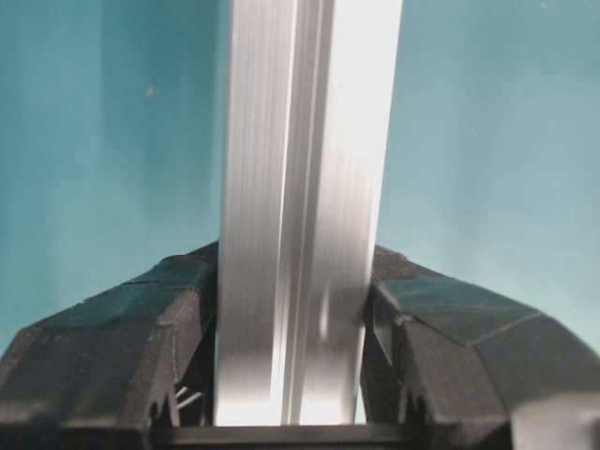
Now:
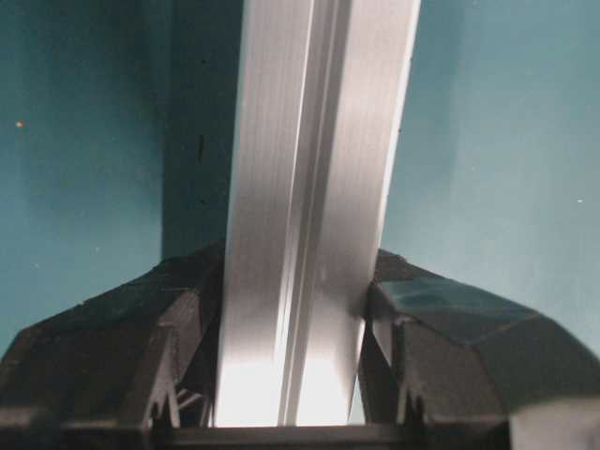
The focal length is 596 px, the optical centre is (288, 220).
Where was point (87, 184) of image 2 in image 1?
[196, 131]
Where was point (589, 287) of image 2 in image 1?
[488, 191]
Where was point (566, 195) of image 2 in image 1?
[469, 134]
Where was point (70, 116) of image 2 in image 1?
[189, 92]
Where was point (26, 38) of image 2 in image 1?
[167, 49]
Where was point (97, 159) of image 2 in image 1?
[202, 116]
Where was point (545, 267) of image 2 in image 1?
[461, 179]
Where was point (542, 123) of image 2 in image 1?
[452, 92]
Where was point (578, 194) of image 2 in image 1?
[476, 133]
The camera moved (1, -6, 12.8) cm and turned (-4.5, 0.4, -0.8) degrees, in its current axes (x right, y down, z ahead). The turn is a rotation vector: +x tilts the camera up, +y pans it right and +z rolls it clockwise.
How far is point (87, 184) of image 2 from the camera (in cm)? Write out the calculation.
In image 1: (196, 131)
Lens distortion: small
Corrected for the turn = (196, 131) rotated by (4.5, -0.4, 0.8) degrees = (192, 81)
Disparity in x = 192 - 87 = 105 px
Pixels from centre = 192 - 288 = -96 px
Depth = (focal length × move right - pixels from centre × move ahead) / disparity = (596 × 1 - (-96) × 12.8) / 105 = (596 - (-1228.8)) / 105 = 1824.8 / 105 = 17.4 cm
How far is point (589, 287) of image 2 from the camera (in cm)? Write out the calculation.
In image 1: (488, 191)
Lens distortion: small
Corrected for the turn = (488, 191) rotated by (4.5, -0.4, 0.8) degrees = (485, 147)
Disparity in y = 147 - 287 = -140 px
Pixels from centre = 147 - 220 = -73 px
Depth = (focal length × move down - pixels from centre × move ahead) / disparity = (596 × (-6) - (-73) × 12.8) / (-140) = (-3576 - (-934.4)) / (-140) = -2641.6 / (-140) = 18.9 cm
